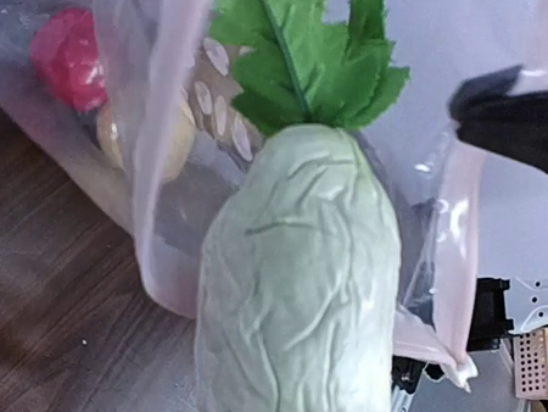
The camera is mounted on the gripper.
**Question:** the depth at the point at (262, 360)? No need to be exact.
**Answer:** 8cm

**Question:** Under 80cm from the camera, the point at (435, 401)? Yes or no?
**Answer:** yes

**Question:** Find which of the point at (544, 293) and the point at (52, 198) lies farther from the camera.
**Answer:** the point at (544, 293)

